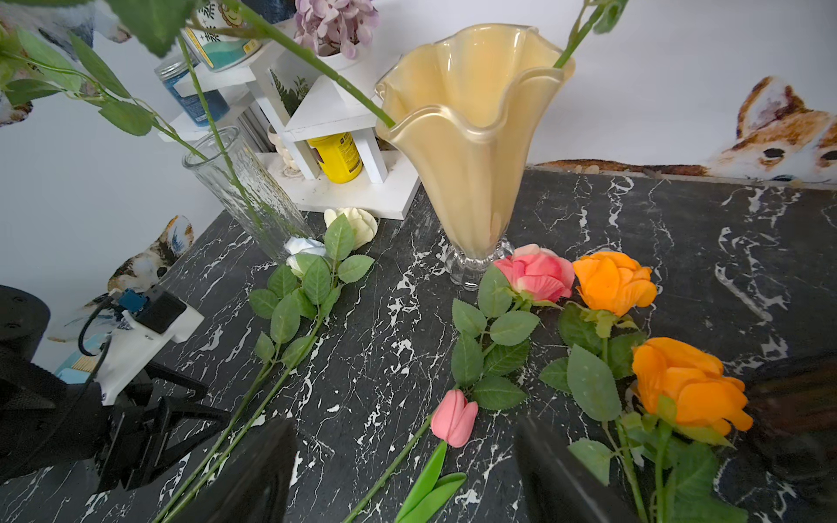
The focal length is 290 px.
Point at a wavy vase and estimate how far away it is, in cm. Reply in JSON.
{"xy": [471, 158], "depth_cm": 20.9}
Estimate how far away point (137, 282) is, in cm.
60.3
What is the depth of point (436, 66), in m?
0.268
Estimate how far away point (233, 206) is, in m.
0.398
